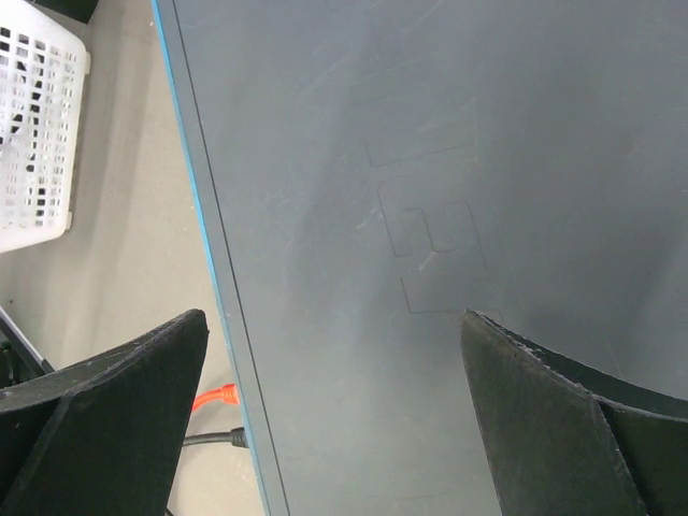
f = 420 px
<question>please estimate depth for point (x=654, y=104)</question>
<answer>140 millimeters.</answer>
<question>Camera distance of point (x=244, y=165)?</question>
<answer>240 millimeters.</answer>
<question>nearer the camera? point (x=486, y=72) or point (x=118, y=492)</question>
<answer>Point (x=118, y=492).</answer>
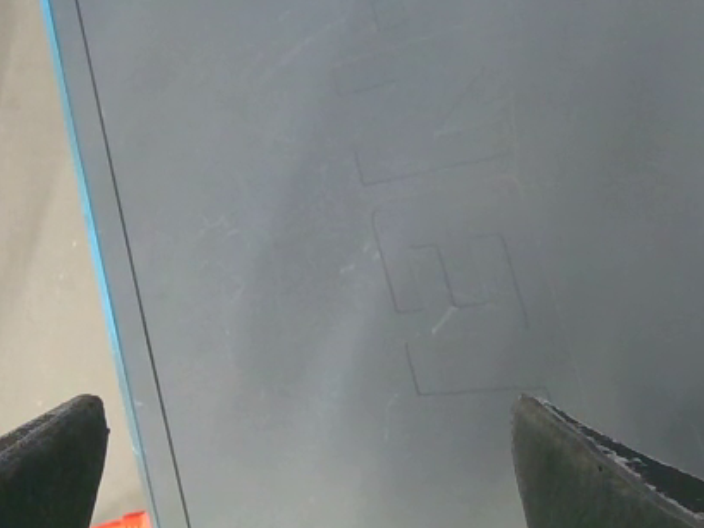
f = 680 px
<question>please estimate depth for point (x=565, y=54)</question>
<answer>196 millimeters.</answer>
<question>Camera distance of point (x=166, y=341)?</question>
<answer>253 millimeters.</answer>
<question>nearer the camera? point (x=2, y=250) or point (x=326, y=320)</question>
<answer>Point (x=326, y=320).</answer>
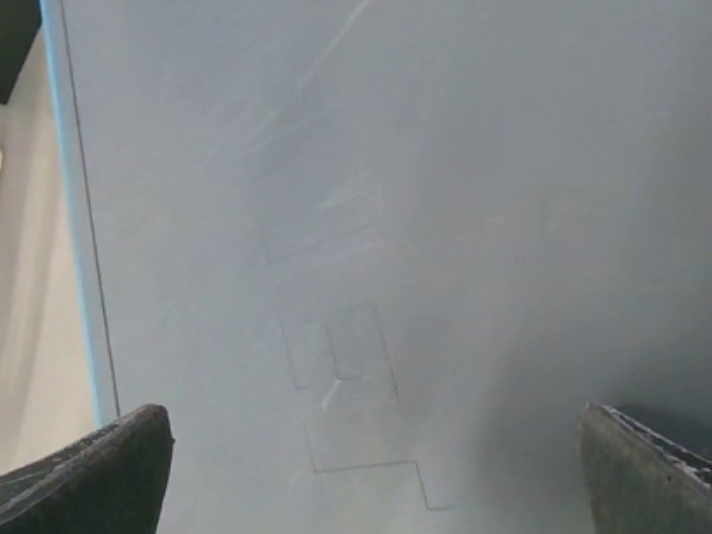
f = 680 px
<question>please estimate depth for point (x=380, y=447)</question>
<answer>186 millimeters.</answer>
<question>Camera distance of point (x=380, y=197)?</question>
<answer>199 millimeters.</answer>
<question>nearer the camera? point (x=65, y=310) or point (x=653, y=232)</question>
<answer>Point (x=653, y=232).</answer>
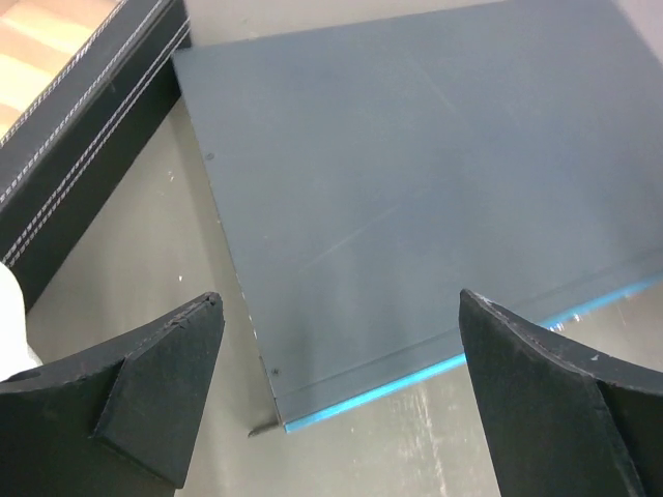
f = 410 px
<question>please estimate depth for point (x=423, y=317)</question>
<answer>266 millimeters.</answer>
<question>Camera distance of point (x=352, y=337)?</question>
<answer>255 millimeters.</answer>
